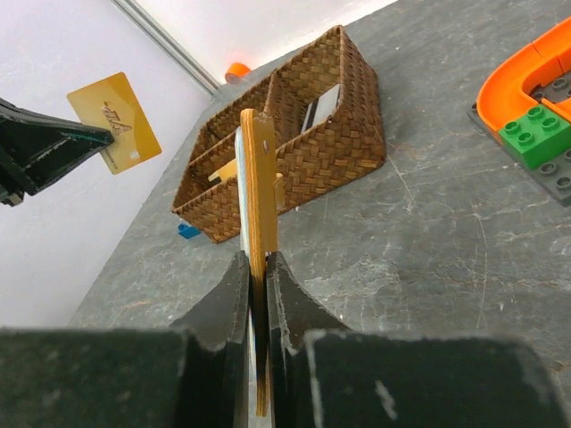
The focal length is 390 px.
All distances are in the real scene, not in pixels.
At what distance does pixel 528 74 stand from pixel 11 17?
90.0 cm

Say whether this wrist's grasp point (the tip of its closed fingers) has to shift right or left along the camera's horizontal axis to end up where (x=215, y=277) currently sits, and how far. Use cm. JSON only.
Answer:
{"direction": "left", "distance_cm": 7.8}

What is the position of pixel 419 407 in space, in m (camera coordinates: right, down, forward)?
(0.010, 0.015, 0.030)

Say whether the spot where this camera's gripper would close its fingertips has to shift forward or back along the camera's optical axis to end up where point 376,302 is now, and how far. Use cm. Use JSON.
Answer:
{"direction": "forward", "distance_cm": 15.5}

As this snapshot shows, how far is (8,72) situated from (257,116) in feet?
2.836

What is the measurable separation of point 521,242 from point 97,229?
2.703 feet

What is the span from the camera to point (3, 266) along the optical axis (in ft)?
2.402

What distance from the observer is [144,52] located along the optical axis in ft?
2.980

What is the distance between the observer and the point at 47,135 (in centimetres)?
31.5

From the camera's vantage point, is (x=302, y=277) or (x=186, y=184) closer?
(x=302, y=277)

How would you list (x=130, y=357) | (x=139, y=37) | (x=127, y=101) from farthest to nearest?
(x=139, y=37) > (x=127, y=101) > (x=130, y=357)

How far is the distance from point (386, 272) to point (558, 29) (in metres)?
0.225

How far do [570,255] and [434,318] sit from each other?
0.087 m

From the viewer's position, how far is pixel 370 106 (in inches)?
16.43

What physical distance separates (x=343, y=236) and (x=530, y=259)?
15.5 centimetres

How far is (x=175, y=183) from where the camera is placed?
77.0 cm

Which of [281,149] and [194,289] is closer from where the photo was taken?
[281,149]

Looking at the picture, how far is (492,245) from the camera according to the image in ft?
0.885

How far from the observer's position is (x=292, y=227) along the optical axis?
430 millimetres

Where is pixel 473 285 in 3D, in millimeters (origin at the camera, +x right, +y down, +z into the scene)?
(125, 48, 263)

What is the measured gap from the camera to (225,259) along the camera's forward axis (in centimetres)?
48.6

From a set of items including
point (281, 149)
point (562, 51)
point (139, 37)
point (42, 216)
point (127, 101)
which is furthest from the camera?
point (139, 37)

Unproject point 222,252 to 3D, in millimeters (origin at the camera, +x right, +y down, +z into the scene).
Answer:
(-82, 50, 498)

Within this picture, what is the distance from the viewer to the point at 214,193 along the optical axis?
0.441m

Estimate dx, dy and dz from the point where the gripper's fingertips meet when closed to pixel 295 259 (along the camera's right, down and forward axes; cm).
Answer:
(2.0, 2.9, 24.7)

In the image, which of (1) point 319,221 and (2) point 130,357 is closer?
(2) point 130,357

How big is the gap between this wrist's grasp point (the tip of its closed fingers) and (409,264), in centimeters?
18.9
